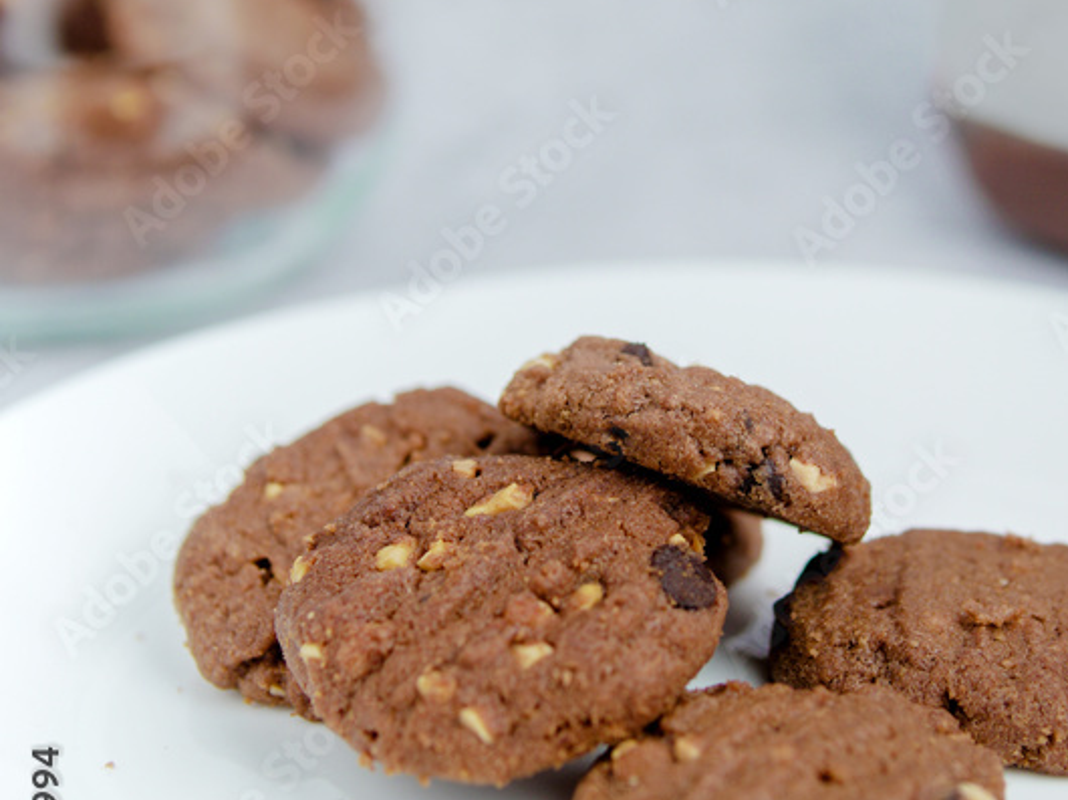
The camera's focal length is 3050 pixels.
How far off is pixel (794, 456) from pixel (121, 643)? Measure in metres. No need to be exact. 0.09 metres.
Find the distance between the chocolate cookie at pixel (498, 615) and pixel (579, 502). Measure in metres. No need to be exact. 0.02 metres.
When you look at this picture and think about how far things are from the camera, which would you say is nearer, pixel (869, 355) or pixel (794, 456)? Pixel (794, 456).
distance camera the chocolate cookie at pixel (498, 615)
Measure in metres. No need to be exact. 0.33 metres.
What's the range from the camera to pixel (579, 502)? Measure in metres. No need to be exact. 0.35 metres.
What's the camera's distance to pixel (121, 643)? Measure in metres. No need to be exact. 0.36 metres.
